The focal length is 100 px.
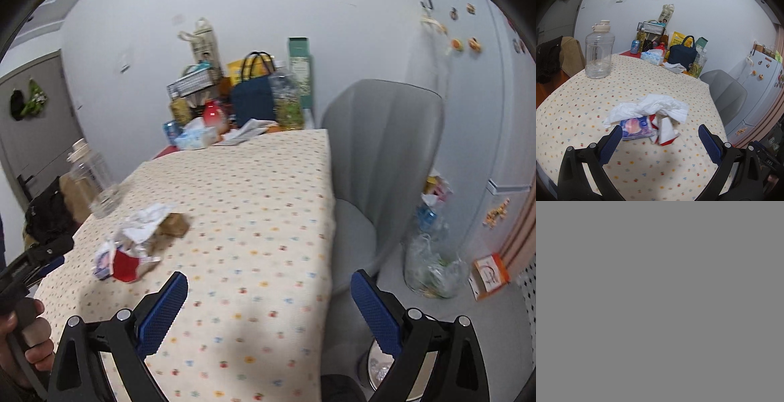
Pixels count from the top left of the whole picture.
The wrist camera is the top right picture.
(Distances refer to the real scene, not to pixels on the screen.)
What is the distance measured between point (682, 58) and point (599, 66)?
57.7 cm

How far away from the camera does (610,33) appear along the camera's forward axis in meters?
0.252

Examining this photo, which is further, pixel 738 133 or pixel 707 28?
pixel 738 133

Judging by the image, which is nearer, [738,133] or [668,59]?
[668,59]

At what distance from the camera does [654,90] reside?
36.8cm

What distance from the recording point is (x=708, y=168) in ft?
0.569

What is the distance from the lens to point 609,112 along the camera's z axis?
0.222 m

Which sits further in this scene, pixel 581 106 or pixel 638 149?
pixel 581 106

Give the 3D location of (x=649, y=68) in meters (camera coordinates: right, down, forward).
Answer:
(-0.060, -0.172, 0.515)

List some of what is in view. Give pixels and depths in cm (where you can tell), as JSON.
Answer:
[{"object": "table", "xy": [582, 99], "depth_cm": 21.7}, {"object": "clear water jug", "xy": [599, 51]}, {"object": "purple packet", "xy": [636, 127], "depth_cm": 19.4}, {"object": "tissue box", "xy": [652, 57], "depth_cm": 55.7}, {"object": "navy bag", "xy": [682, 54], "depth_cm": 64.8}]

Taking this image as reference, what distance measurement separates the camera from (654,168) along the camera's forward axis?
0.154m

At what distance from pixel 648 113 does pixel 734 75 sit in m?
1.318

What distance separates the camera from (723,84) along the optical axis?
0.682 m

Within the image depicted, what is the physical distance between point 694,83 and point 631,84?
0.376 metres

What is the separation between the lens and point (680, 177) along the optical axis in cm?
14.8

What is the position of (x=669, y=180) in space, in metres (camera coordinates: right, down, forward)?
(0.020, 0.164, 0.140)

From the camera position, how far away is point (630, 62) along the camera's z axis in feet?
1.705

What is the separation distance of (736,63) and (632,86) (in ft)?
4.249
